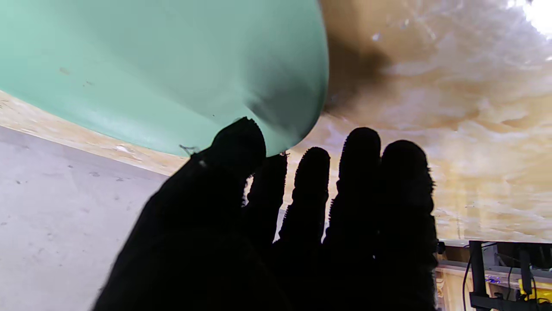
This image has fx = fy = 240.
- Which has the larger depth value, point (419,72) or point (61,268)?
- Point (61,268).
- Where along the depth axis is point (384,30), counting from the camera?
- Approximately 80 mm.
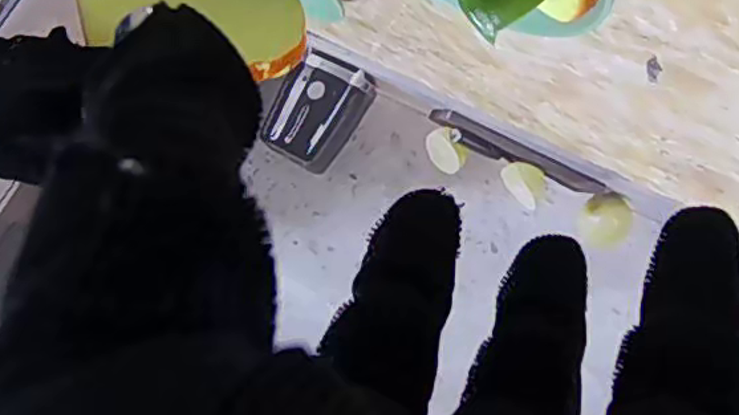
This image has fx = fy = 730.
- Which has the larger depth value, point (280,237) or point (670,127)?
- Point (280,237).
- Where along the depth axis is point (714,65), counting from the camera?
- Approximately 291 mm.
